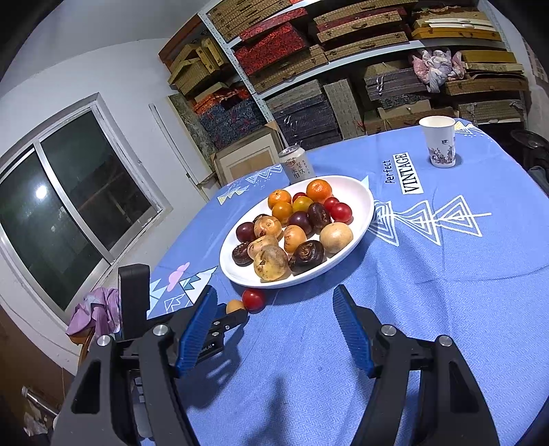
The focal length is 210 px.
the tan fruit at pixel column 235, row 306 range from camera - 259 mm
point column 123, row 264 behind point column 293, row 56 (depth) - 169 mm
point column 376, row 339 compared to point column 298, row 401, nearer - Point column 376, row 339
point column 115, row 166 camera depth - 1151 mm
point column 282, row 403 camera distance - 153 mm
depth reading for point column 382, row 97 - 956 mm
